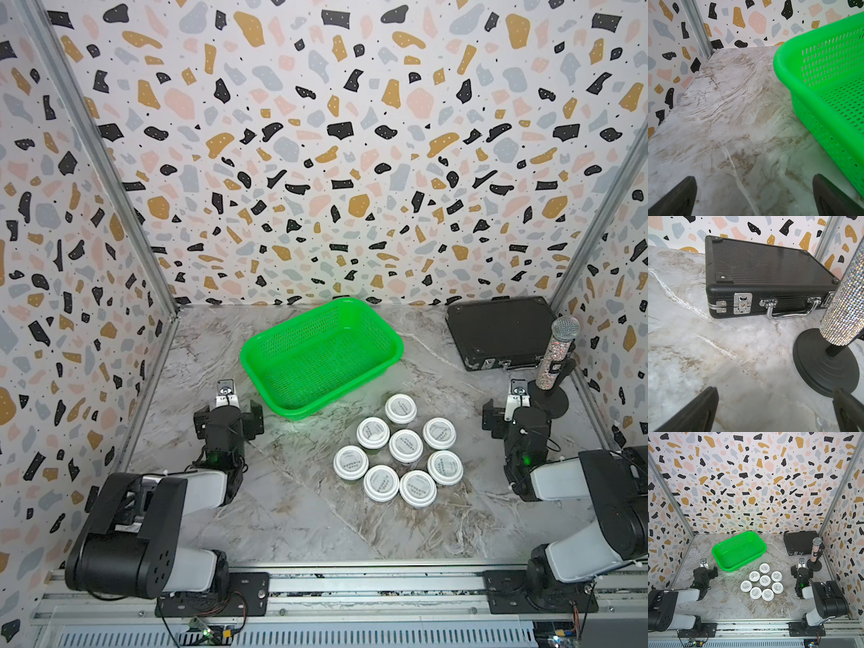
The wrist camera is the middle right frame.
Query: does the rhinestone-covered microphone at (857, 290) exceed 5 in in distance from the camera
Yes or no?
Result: No.
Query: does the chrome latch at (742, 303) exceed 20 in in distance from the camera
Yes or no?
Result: No.
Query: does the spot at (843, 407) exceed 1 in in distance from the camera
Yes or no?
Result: Yes.
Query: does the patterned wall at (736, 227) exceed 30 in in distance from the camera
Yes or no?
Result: No.
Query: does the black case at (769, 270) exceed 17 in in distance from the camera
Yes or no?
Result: No.
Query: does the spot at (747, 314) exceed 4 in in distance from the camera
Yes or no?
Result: Yes.
